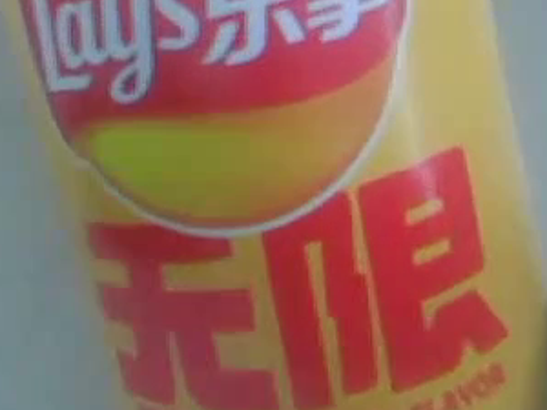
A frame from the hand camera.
Q: How far does the camera sit from point x=75, y=378?
A: I'd estimate 16.8 cm.
Q: Compute the depth of point x=267, y=274 in camera coordinates.
A: The depth is 9.7 cm.
Q: Need depth of point x=165, y=239 from the camera.
A: About 9.9 cm.
Q: I need to know if point x=216, y=113 is closer than 20 cm to the camera. Yes or no?
A: yes
